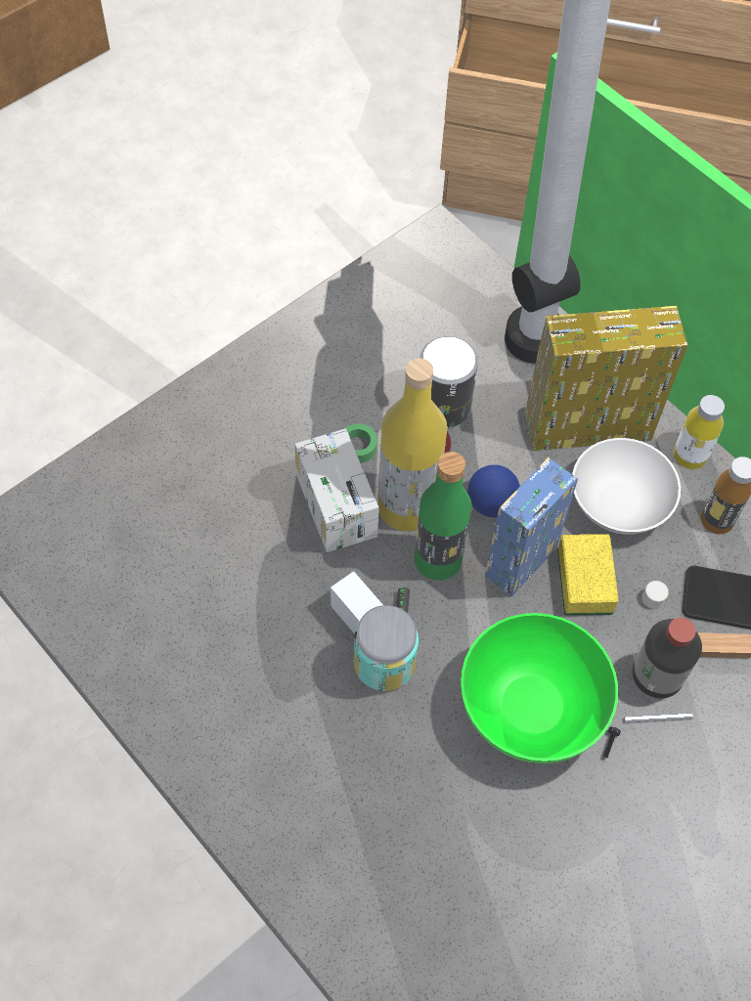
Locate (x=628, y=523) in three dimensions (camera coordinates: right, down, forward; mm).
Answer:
(321, 29, 1697)

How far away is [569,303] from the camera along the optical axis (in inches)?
88.43

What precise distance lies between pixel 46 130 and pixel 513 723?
2.12m

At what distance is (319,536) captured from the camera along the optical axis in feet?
5.52

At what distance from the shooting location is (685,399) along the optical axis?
2145 millimetres

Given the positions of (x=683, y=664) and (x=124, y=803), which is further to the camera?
(x=124, y=803)

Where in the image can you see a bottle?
[667,657]

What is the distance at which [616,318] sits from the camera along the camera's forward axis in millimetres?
1597

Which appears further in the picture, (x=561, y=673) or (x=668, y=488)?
(x=668, y=488)

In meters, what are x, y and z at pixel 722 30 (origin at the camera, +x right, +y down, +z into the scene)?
(0.635, -0.861, 2.448)

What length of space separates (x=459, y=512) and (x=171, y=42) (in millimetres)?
2155

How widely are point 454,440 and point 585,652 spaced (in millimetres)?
349

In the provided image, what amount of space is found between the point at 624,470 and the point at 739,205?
0.40 meters

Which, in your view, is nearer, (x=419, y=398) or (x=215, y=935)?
(x=419, y=398)

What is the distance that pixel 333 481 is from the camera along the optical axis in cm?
163.2

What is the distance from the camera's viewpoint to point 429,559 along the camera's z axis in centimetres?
161.5

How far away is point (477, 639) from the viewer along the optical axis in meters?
1.55

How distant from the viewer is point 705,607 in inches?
64.48
